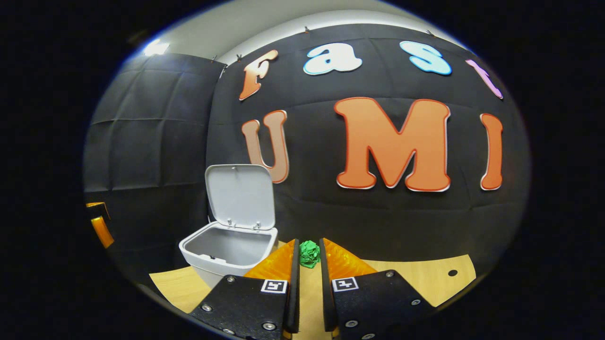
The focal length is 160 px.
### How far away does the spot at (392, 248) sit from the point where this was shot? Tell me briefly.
I'd say 428 mm.

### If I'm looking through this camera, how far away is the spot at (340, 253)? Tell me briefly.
Around 103 mm.

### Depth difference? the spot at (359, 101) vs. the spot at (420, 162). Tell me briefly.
The spot at (359, 101) is 59 mm farther back.

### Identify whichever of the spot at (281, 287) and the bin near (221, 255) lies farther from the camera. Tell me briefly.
The bin near (221, 255) is the farther one.

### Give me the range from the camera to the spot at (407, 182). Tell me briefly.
I'd say 366 mm.

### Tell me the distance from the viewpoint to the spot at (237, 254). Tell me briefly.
Its depth is about 396 mm.

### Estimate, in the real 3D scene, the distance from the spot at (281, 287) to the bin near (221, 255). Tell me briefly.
I get 436 mm.

